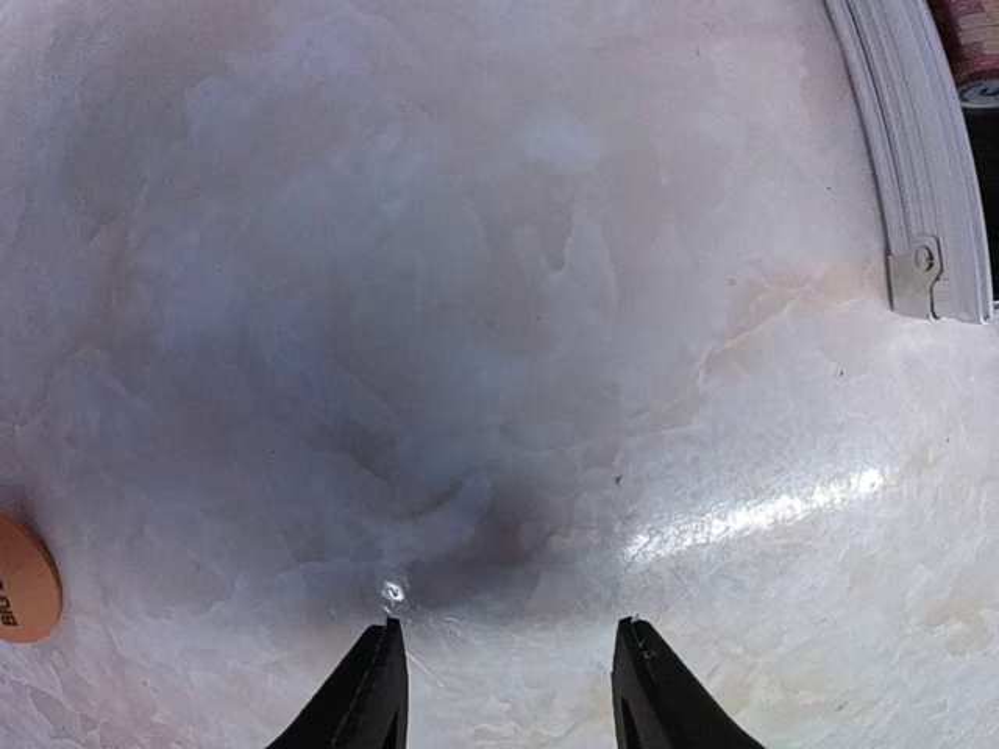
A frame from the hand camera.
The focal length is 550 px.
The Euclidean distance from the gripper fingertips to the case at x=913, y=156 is 13.2 centimetres.
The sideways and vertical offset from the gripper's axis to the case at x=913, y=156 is 8.9 centimetres right and 9.0 centimetres up.
